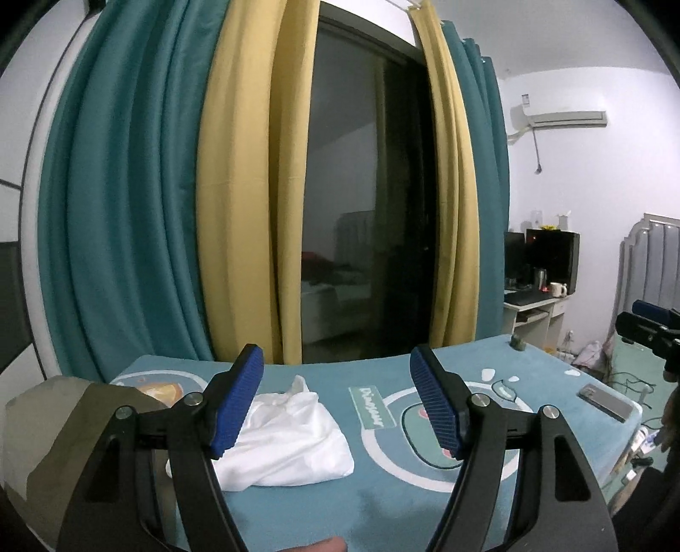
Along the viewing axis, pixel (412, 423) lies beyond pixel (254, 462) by 13.3cm.
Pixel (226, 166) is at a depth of 55.4cm.
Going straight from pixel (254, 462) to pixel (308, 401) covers 13.4cm.
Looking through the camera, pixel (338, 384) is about 54.6cm away.
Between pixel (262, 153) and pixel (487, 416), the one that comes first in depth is pixel (487, 416).
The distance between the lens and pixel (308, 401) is 37.4cm.
